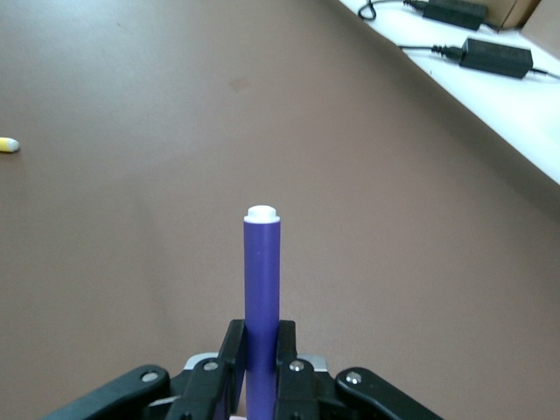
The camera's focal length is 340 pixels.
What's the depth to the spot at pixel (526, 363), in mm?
Somewhere near 314 millimeters.
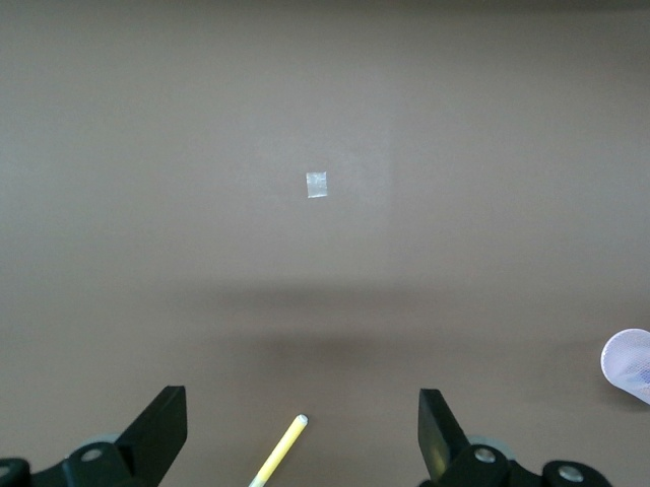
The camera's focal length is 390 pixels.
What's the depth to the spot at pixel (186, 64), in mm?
Somewhere near 474 millimeters.
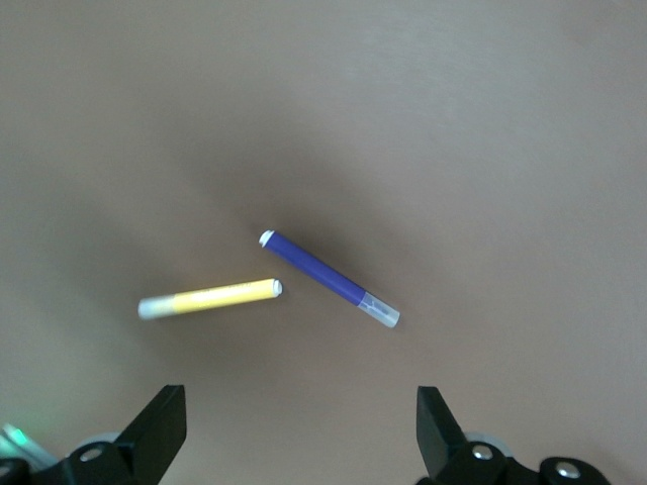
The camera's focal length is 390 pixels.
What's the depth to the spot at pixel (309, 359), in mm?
Somewhere near 358 millimeters.
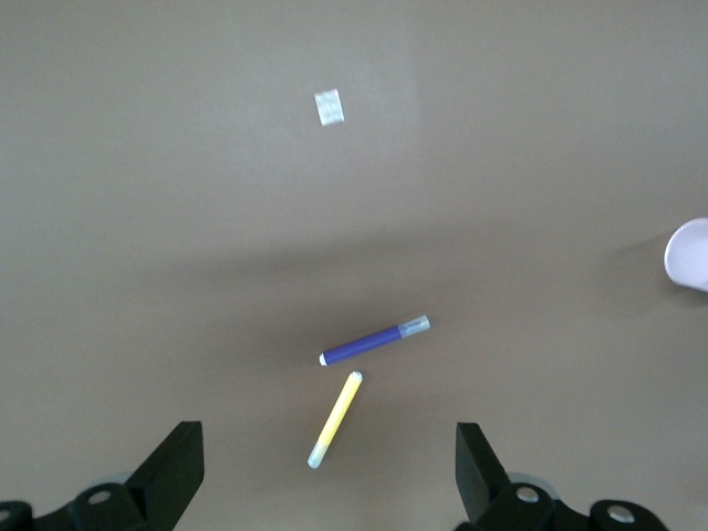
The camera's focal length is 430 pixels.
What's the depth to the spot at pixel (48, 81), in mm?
Somewhere near 409 millimeters.
